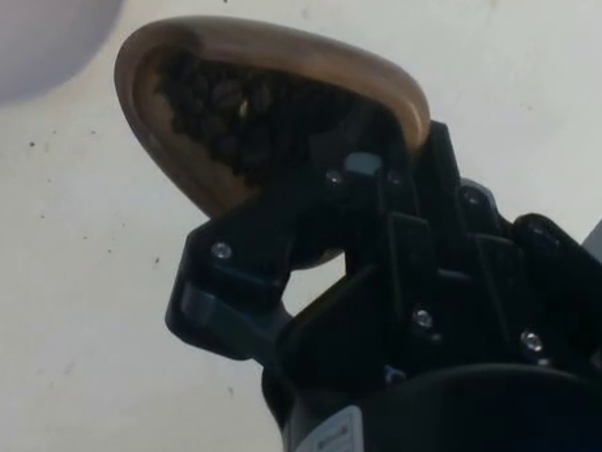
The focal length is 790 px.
depth from camera for the spot at pixel (195,11)
Answer in metres.
0.391
Could you check if the spot at pixel (472,8) is closer to the camera than 1 m?
yes
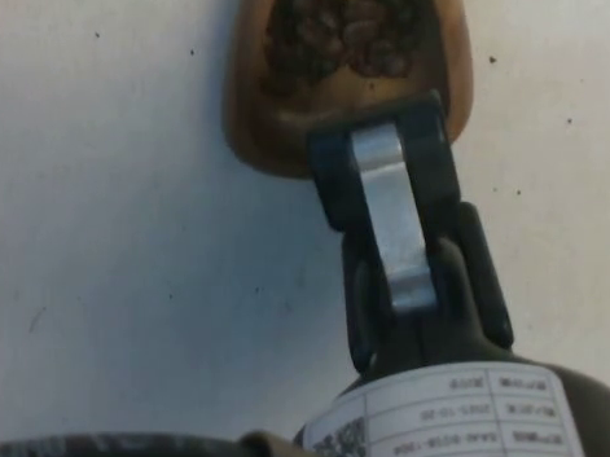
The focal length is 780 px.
depth from camera for the spot at pixel (108,427)
Answer in metres.
0.330
Could you check if the spot at pixel (501,266) is closer to the camera than 0.4 m?
yes
